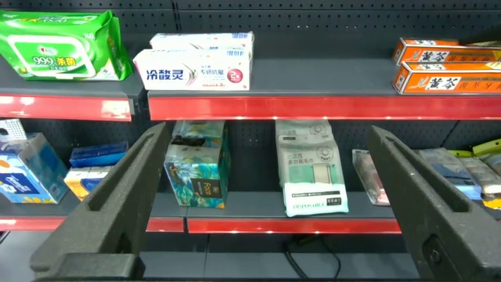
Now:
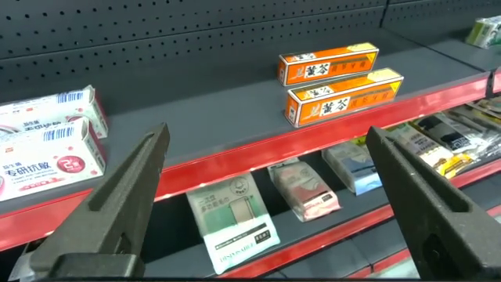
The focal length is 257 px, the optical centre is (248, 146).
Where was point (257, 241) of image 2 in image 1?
[328, 203]
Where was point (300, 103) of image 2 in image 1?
[411, 72]
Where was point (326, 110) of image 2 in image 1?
[432, 85]
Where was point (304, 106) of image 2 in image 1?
[413, 75]
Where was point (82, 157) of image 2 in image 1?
[243, 73]
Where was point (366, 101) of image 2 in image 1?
[477, 87]
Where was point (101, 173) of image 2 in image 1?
[248, 88]
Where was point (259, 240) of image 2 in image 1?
[330, 203]
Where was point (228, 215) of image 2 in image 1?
[309, 173]
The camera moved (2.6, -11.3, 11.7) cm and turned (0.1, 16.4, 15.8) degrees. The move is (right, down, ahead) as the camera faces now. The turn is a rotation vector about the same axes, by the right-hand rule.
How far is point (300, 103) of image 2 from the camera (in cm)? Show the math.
Same point in image 1: (411, 72)
Lens distortion: small
With the camera's turn undone = (411, 72) rotated by (-0.1, -16.4, -15.8) degrees = (300, 53)
Disparity in y = 53 - 103 = -50 px
Pixels from centre = 53 - 146 = -93 px
Depth = (focal length · move down - pixels from centre · move ahead) / disparity = (257 · (-11.3) - (-93) · 11.7) / (-50) = (-2904.1 - (-1088.1)) / (-50) = -1816 / (-50) = 36.3 cm
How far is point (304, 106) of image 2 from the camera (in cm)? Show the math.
Same point in image 1: (413, 75)
Lens distortion: small
With the camera's turn undone = (413, 75) rotated by (-0.1, -16.4, -15.8) degrees = (302, 55)
Disparity in y = 55 - 106 = -51 px
Pixels from centre = 55 - 146 = -91 px
Depth = (focal length · move down - pixels from centre · move ahead) / disparity = (257 · (-11.3) - (-91) · 11.7) / (-51) = (-2904.1 - (-1064.7)) / (-51) = -1839.4 / (-51) = 36.1 cm
